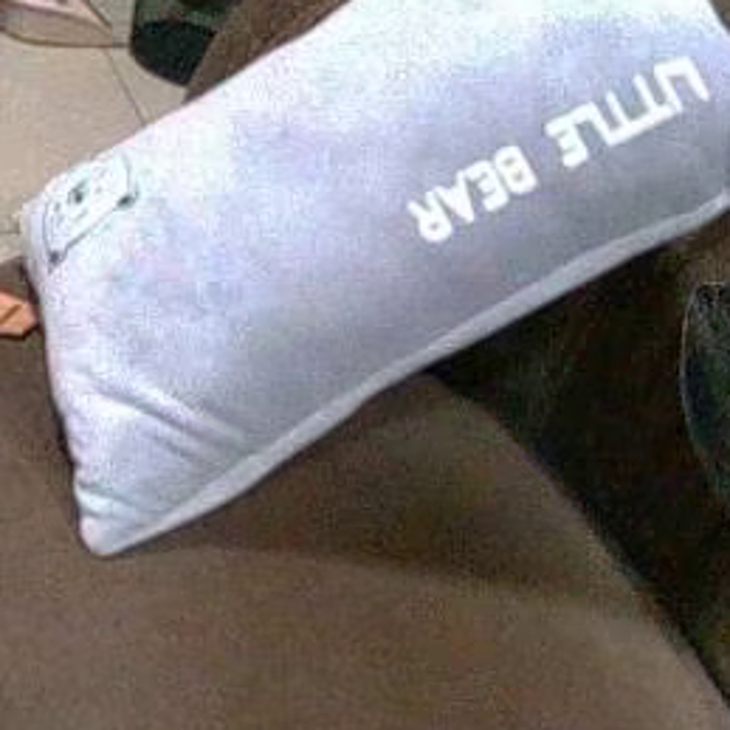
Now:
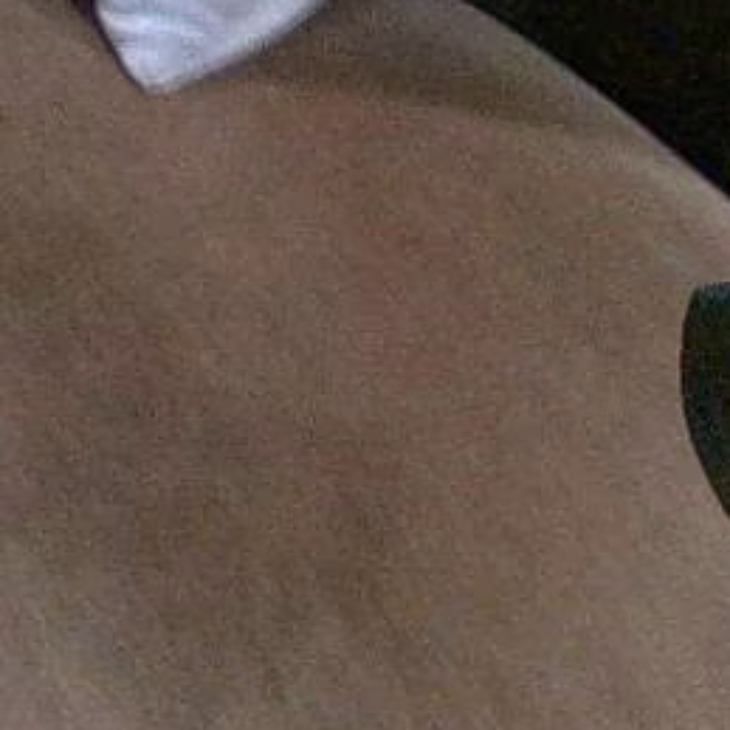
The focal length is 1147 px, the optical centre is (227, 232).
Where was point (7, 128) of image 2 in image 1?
out of view
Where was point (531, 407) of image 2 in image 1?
out of view
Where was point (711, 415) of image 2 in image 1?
on the gripper
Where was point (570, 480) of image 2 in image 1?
out of view
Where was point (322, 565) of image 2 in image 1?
out of view
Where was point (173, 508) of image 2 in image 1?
out of view
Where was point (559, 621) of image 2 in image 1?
out of view
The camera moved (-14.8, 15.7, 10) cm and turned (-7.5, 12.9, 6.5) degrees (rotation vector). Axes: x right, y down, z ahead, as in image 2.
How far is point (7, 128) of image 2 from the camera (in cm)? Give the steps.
Same point in image 1: out of view, so can't triangulate
Depth by eye ≈ 43.4 cm
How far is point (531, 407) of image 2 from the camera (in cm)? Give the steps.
Same point in image 1: out of view, so can't triangulate
Depth by eye ≈ 40.6 cm
